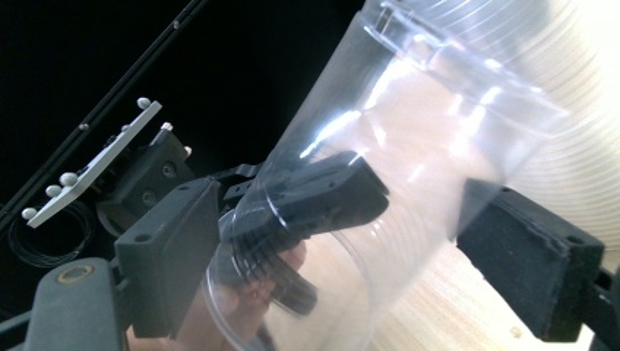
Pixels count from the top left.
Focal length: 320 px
### Does the point at (540, 180) lie farther from the camera than the point at (53, 98)? True or false?
false

### i need the depth for the point at (294, 70)
83.8 cm

### The point at (38, 88) nearer to the lens than the point at (246, 190)? True or false?
false

